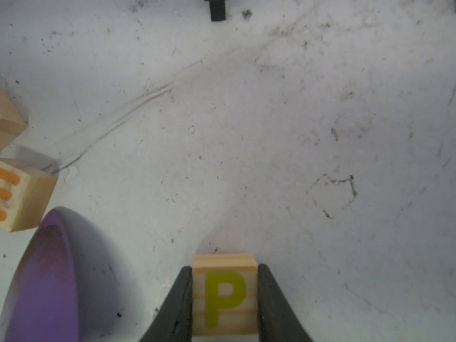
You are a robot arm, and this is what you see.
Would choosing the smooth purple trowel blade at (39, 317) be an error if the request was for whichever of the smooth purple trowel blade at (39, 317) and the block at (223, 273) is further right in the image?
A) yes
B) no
A
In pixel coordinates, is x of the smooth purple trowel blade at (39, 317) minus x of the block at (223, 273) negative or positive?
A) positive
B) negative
B
